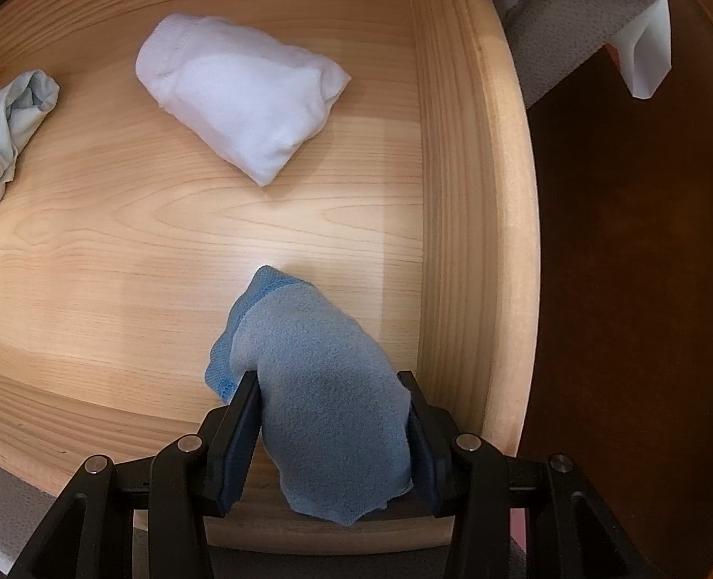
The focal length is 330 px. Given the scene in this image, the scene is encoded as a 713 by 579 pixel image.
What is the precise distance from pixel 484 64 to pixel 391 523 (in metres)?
0.162

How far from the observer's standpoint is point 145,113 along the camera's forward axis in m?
0.143

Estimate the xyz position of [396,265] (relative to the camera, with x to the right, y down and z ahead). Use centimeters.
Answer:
(2.1, -1.2, 17.1)

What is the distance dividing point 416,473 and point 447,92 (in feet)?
0.494

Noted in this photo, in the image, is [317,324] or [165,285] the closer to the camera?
[317,324]

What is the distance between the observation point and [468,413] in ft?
0.357

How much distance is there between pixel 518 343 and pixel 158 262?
166 mm

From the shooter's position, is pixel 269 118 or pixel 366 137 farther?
pixel 366 137

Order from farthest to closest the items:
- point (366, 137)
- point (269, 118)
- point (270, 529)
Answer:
point (366, 137)
point (269, 118)
point (270, 529)

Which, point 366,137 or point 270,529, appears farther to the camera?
point 366,137

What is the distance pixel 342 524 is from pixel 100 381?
160 mm

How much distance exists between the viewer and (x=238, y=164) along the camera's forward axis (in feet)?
0.442

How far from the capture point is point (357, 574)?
72 mm

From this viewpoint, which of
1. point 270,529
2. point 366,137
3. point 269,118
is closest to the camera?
point 270,529

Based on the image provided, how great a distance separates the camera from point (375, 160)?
16.6 cm

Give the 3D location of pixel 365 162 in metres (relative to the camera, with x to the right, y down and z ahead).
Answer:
(0.005, -0.066, 0.165)

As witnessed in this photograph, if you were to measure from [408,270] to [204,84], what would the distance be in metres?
0.134

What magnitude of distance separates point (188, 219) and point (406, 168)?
0.387ft

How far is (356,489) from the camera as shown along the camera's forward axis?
7.9 cm

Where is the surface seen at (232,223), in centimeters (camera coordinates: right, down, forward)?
(-6.1, -3.3, 15.4)

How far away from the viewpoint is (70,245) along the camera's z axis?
0.138 meters

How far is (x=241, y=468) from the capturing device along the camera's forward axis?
0.069 metres

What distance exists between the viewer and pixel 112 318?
0.476 ft
